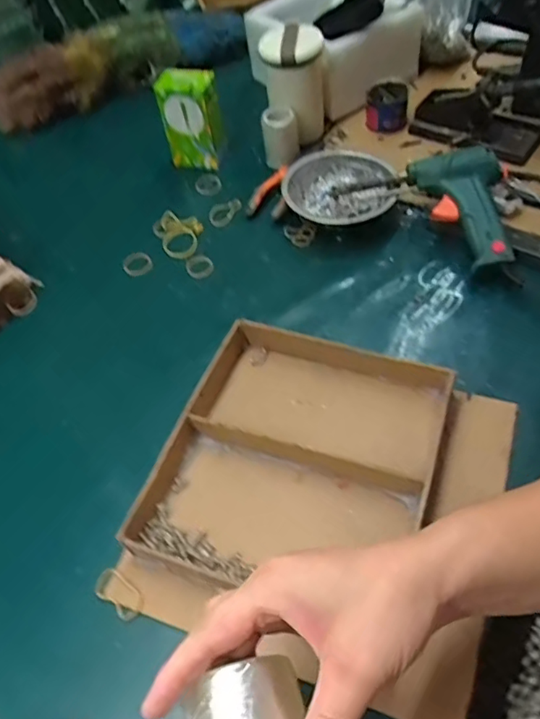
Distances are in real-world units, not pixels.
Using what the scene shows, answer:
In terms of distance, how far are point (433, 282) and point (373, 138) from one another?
233 millimetres

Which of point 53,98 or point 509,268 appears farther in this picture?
point 53,98

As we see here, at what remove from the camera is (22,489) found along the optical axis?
1.641ft

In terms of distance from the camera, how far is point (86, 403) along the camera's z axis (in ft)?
1.816

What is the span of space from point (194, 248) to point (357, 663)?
490mm

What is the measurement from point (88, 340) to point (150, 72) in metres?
0.458

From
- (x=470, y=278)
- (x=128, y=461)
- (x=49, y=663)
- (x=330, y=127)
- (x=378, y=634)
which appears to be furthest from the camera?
(x=330, y=127)

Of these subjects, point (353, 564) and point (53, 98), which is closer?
point (353, 564)

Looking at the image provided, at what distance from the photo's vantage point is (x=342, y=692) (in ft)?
0.800

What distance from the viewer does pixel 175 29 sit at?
0.791 metres

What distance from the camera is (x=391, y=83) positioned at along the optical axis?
67.3 centimetres

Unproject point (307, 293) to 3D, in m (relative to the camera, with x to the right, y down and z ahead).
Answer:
(0.039, -0.069, 0.586)

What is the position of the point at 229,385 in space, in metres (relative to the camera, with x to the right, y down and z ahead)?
(-0.038, 0.024, 0.528)

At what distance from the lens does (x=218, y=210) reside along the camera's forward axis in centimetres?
66.7

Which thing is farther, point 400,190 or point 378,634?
point 400,190

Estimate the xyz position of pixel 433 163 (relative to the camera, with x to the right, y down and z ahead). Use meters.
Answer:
(0.169, -0.203, 0.586)

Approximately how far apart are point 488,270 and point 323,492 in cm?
28.0

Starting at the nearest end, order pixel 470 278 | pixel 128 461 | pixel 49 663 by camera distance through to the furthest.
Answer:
pixel 49 663
pixel 128 461
pixel 470 278

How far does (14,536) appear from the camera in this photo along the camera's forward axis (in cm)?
46.9

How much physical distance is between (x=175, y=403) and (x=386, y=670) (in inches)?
13.02

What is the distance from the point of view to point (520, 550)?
287mm

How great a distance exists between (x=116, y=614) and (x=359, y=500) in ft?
0.652

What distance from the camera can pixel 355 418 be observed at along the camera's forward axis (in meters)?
0.486
